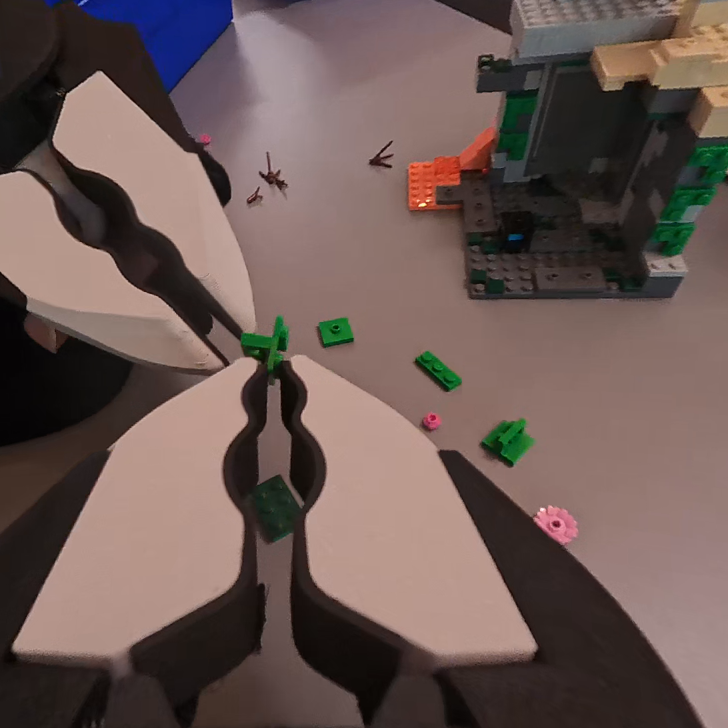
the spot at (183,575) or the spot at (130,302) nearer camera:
the spot at (183,575)
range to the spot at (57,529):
7.1 cm
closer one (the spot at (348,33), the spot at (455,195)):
the spot at (455,195)
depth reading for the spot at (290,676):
18.3 cm
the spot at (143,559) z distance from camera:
6.9 cm
